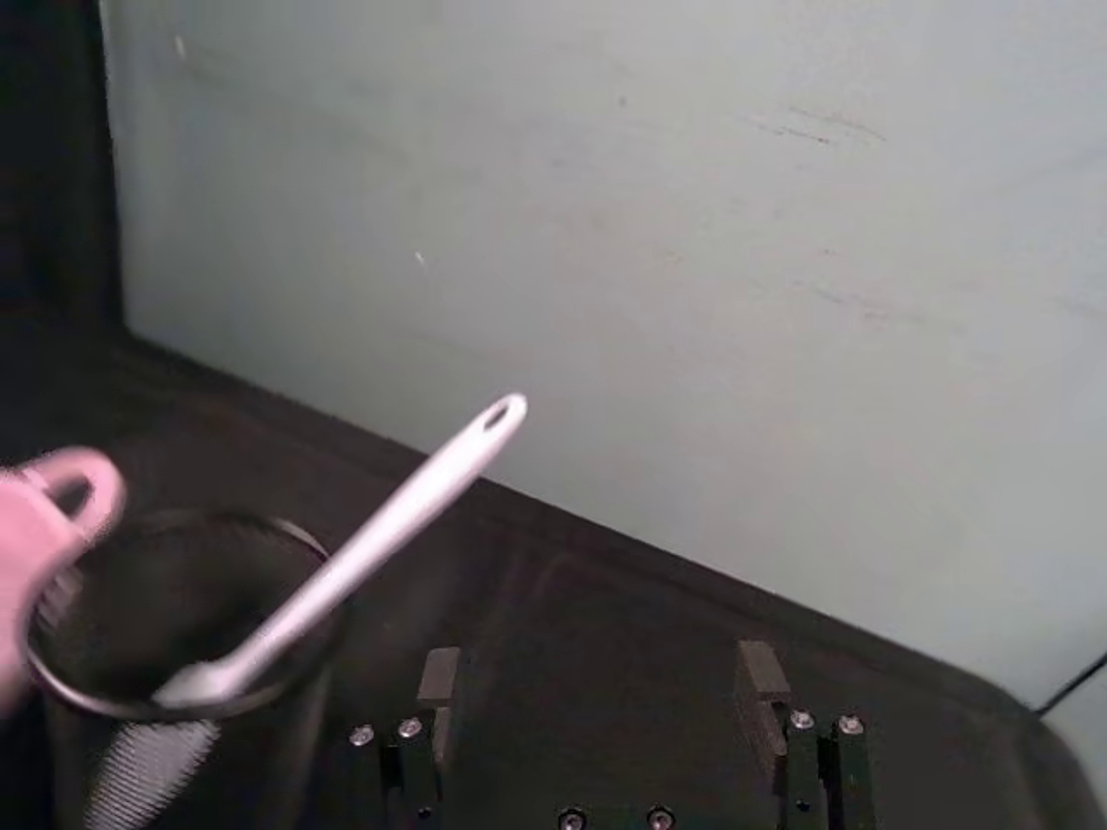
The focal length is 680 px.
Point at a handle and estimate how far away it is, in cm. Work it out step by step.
Position in the image: (443, 476)
Edges: (228, 681), (525, 399)
Apparent size = √((525 − 228)² + (681 − 399)²) = 410 px
Real size ≈ 13.7 cm
Distance from the camera = focal length × real size / apparent size = 680 × 13.7 / 410 = 22.7 cm
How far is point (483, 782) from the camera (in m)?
0.294
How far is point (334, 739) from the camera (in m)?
0.304
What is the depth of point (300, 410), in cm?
49.5
